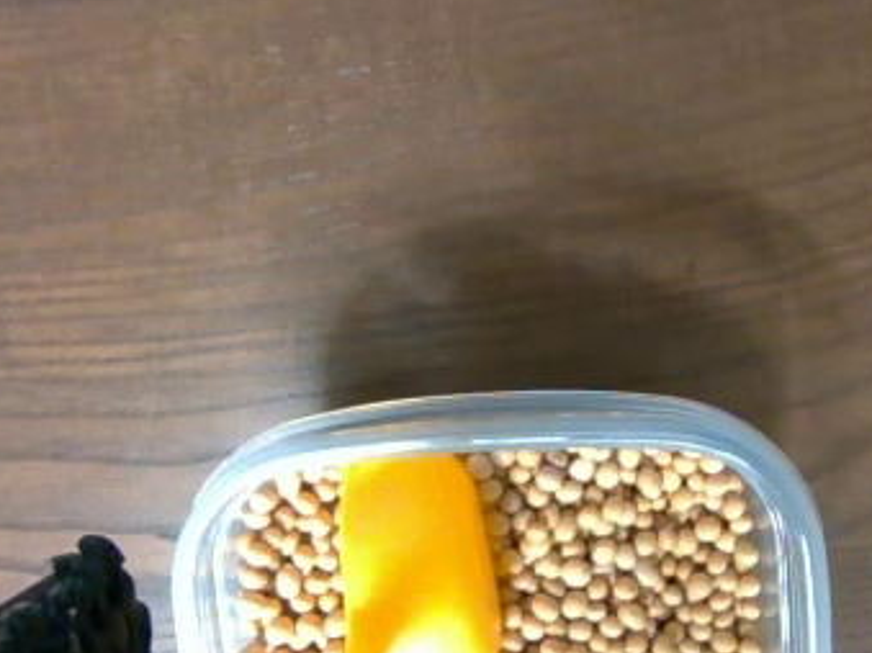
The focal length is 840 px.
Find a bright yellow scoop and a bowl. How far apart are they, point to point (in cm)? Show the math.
Bright yellow scoop: pixel (417, 572), depth ~ 19.4 cm
Bowl: pixel (446, 425), depth ~ 20.1 cm
Gap across the image ~ 3.4 cm
Depth gap = 20.1 - 19.4 = 0.7 cm
Total distance = sqrt(gap across the image**2 + depth gap**2) = sqrt(3.4**2 + 0.7**2) = 3.5 cm
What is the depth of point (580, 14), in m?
0.253
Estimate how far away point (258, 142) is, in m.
0.262
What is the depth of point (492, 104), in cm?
25.7
